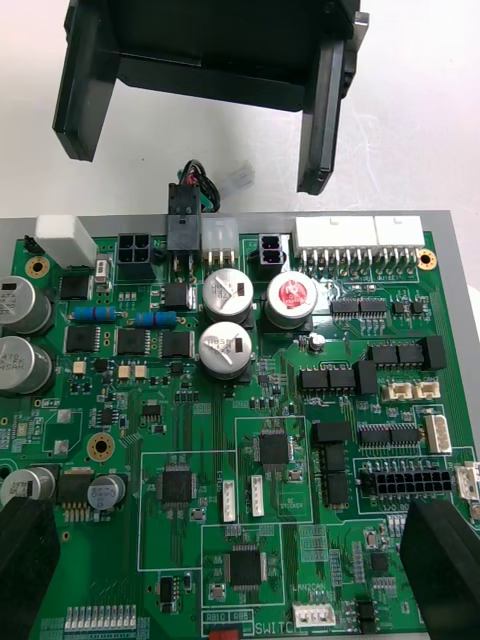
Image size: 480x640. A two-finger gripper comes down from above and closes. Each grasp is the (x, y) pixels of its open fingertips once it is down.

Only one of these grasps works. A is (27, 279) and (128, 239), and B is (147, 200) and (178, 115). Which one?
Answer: A

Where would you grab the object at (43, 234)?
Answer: [[24, 258], [128, 253]]

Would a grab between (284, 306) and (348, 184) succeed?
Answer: No

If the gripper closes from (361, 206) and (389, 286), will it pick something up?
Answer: Yes

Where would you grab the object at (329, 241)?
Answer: [[349, 202], [359, 297]]

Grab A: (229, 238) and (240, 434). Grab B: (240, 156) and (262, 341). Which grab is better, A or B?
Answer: A

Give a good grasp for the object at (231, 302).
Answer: [[218, 252], [238, 416]]

